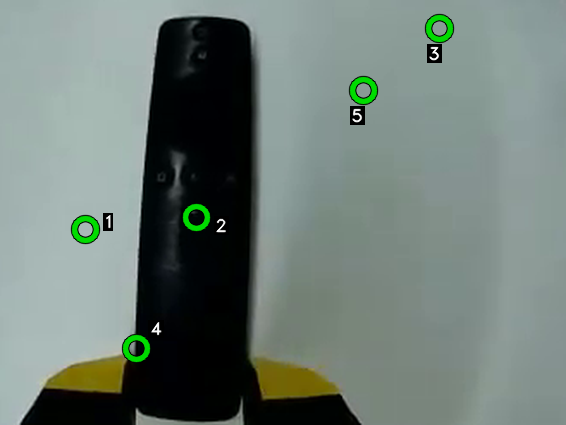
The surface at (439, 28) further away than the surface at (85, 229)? Yes
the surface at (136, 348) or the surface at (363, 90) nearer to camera surface at (136, 348)
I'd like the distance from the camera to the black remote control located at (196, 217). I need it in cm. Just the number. 11.7
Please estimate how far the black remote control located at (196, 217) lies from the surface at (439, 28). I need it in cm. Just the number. 16.6
